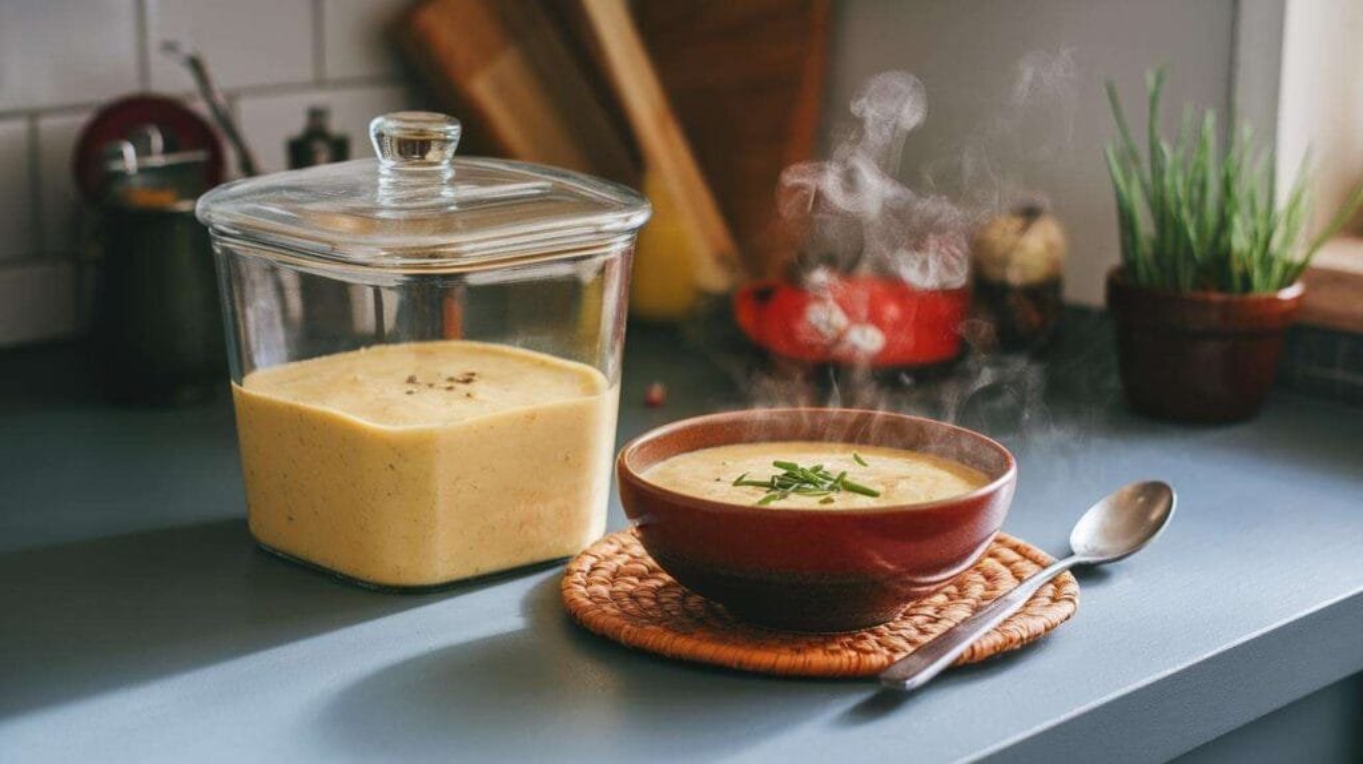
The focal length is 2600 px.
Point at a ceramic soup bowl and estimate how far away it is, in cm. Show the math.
Position in the image: (815, 542)
Edge pixels: (630, 518), (1001, 523)
Size in pixels = √((1001 - 630)² + (523 - 518)²) = 371 px
Real size ≈ 13.8 cm
Depth = focal length × real size / size in pixels = 2600 × 13.8 / 371 = 96.7 cm
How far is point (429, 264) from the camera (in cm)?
101.7
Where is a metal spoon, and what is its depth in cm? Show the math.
Position in the image: (1088, 546)
Edge pixels: (887, 686), (1173, 489)
Size in pixels = √((1173 - 887)² + (686 - 489)²) = 347 px
Real size ≈ 14.6 cm
Depth = focal length × real size / size in pixels = 2600 × 14.6 / 347 = 109.4 cm
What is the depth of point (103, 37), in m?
1.40
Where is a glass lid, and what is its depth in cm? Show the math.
Position in the image: (422, 206)
Edge pixels: (197, 206), (647, 206)
Size in pixels = 647 - 197 = 450 px
Real size ≈ 18.2 cm
Depth = focal length × real size / size in pixels = 2600 × 18.2 / 450 = 105.2 cm
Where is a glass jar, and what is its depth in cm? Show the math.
Position in the image: (422, 357)
Edge pixels: (414, 112), (431, 582)
Size in pixels = √((431 - 414)² + (582 - 112)²) = 470 px
Real size ≈ 19.1 cm
Depth = focal length × real size / size in pixels = 2600 × 19.1 / 470 = 105.7 cm
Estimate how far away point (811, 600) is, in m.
0.97
